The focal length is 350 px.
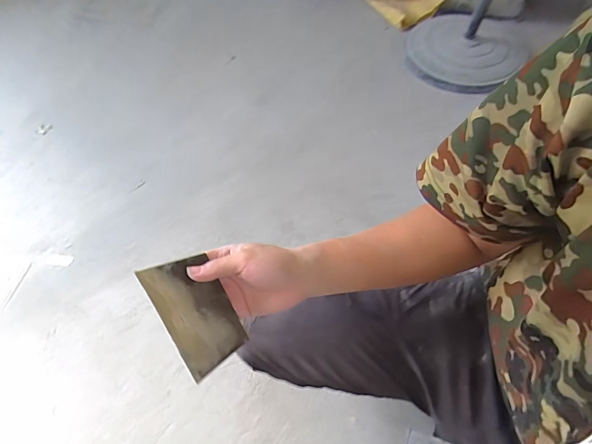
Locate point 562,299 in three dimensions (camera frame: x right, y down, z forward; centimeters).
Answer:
(21.1, 6.2, 29.2)

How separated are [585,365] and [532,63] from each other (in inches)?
9.34

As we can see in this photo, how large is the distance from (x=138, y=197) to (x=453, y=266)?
879 millimetres

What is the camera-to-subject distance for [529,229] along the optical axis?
0.35 metres

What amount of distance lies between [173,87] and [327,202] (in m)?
0.85

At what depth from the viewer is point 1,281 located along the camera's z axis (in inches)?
35.02

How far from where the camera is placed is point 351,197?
1.03 meters

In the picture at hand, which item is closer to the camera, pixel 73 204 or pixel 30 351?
pixel 30 351

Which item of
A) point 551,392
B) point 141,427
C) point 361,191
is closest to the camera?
point 551,392

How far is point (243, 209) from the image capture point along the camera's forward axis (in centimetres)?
101.3

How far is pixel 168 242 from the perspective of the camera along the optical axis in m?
0.93

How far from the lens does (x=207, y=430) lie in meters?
0.72

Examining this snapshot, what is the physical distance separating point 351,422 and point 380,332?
13.70 inches

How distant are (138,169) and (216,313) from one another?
84.6 centimetres

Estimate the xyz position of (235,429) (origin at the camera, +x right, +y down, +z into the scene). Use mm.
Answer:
(-130, 439, 725)

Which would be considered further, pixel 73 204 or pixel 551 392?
pixel 73 204

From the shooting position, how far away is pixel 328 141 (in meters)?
1.16

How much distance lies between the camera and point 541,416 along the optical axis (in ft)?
1.14

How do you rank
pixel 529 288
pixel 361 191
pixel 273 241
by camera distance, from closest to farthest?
1. pixel 529 288
2. pixel 273 241
3. pixel 361 191

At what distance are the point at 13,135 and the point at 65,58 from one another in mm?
482

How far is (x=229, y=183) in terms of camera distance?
1046 mm

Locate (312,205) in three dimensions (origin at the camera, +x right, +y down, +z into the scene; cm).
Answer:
(4.5, -4.9, 101.6)
